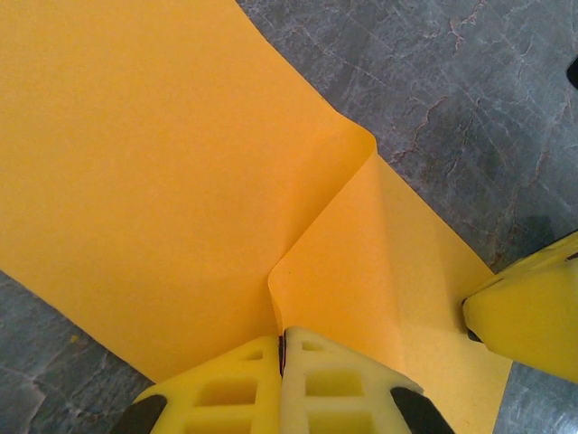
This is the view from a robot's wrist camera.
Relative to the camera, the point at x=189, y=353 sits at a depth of 3.4 inches.
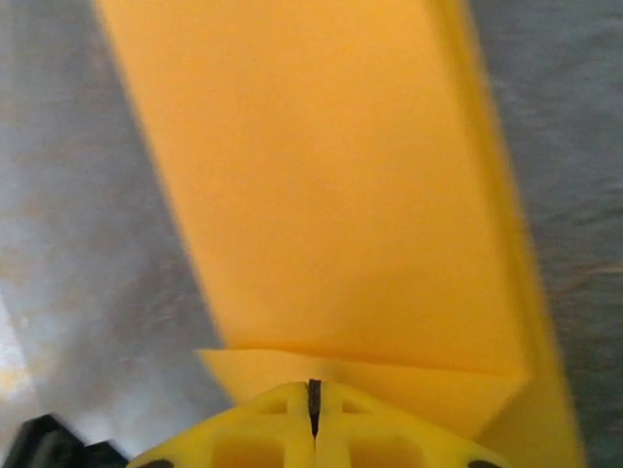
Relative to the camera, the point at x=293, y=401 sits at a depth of 3.2 inches.
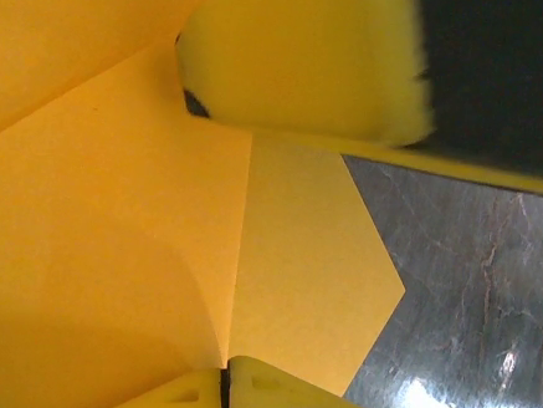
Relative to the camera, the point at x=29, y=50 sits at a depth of 2.9 inches.
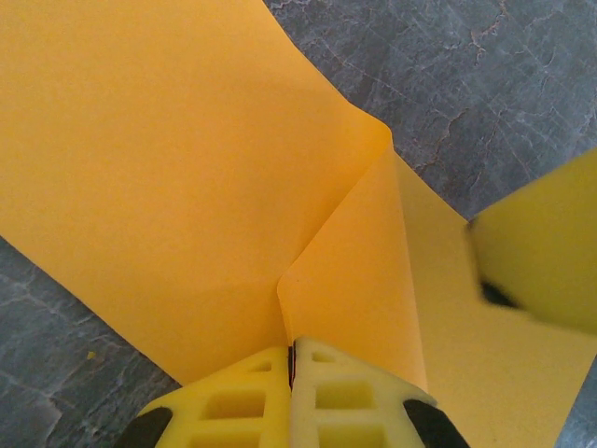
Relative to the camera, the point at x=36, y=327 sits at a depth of 3.0 inches.
